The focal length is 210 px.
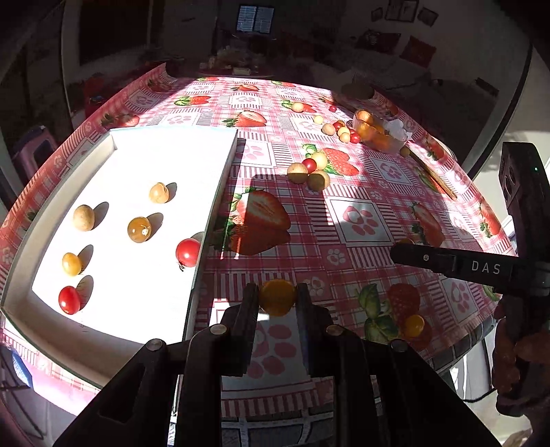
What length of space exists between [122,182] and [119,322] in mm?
167

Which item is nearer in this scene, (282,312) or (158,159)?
(282,312)

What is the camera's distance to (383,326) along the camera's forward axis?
157mm

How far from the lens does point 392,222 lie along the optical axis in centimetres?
24.2

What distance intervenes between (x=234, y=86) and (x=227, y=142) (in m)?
0.380

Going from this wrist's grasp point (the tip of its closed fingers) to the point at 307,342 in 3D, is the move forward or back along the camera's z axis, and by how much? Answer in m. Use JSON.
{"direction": "back", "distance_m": 0.056}

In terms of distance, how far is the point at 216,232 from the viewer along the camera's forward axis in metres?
0.186

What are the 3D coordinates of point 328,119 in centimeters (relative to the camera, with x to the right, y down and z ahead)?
(11.6, -25.8, 41.7)

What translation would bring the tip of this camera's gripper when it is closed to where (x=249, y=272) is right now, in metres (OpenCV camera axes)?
(-0.022, -0.005, 0.039)

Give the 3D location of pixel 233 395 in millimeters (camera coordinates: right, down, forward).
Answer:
(-29, 107, 110)

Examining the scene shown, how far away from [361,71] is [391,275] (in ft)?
5.749

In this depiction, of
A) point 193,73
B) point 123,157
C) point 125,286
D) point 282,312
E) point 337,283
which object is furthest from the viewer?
point 193,73

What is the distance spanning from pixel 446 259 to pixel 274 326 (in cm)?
13.0

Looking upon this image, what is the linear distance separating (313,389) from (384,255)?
0.499 ft

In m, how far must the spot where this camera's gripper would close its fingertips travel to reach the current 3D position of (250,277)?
0.042

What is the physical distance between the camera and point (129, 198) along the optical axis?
0.187m

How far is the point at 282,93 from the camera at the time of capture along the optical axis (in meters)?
0.490

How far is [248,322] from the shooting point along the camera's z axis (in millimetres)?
86

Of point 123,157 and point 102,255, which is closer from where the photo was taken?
point 102,255

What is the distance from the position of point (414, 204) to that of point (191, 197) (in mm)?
311

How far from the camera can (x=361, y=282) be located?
0.182 m

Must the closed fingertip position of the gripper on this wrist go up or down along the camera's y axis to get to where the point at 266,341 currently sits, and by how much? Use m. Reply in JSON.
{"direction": "down", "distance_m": 0.042}

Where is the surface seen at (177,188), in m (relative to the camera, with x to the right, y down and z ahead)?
(-0.107, -0.050, 0.207)

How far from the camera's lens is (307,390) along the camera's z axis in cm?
11.9

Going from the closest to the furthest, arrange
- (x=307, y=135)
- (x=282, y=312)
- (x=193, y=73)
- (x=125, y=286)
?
1. (x=282, y=312)
2. (x=125, y=286)
3. (x=307, y=135)
4. (x=193, y=73)

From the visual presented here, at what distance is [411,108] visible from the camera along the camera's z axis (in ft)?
3.605

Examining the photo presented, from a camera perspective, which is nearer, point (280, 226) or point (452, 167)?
point (280, 226)
